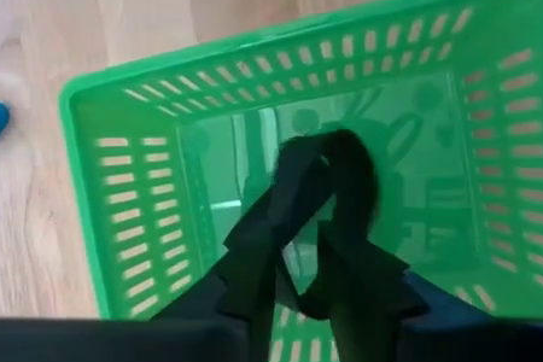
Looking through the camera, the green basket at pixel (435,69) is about 155 millimeters away.
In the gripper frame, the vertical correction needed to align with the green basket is 42 millimeters up.
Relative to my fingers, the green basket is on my right.
